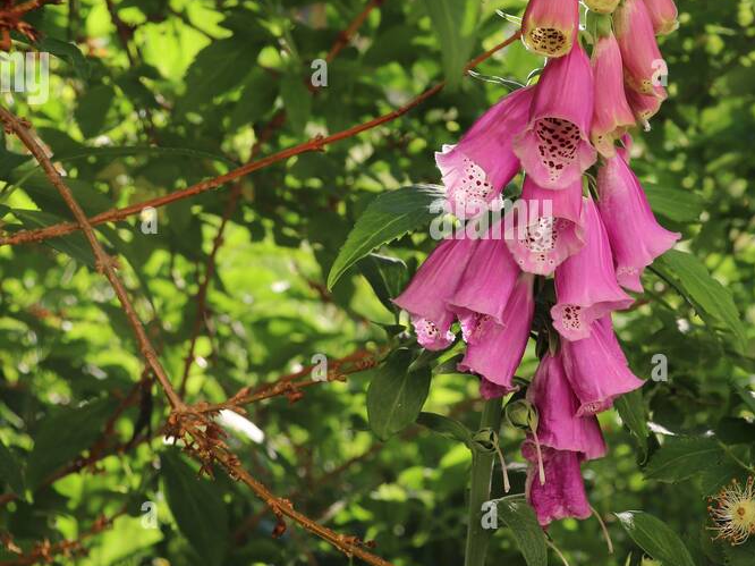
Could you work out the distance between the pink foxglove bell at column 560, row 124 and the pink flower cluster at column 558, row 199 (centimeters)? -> 2.5 cm
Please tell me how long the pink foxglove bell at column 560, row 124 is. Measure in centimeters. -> 4.7 cm
